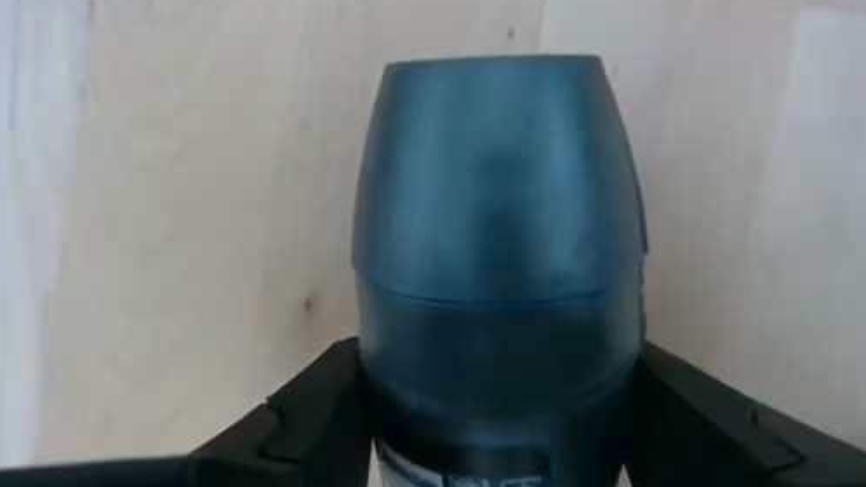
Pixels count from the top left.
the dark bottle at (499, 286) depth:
7.1cm
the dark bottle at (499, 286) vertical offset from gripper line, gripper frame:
2.7cm up
